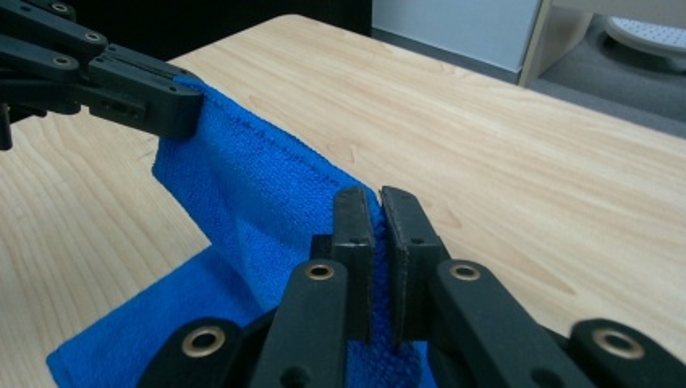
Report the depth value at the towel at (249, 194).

0.139 m

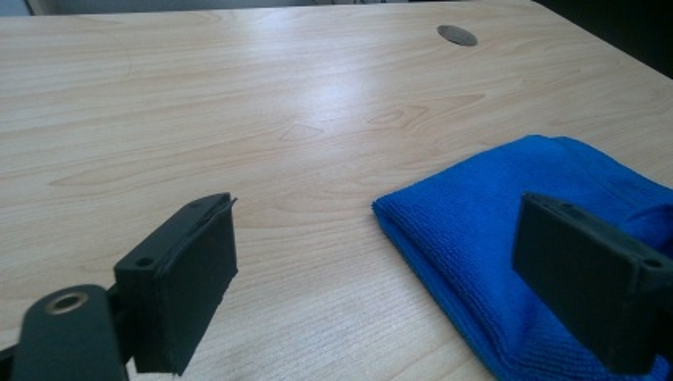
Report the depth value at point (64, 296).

0.062 m

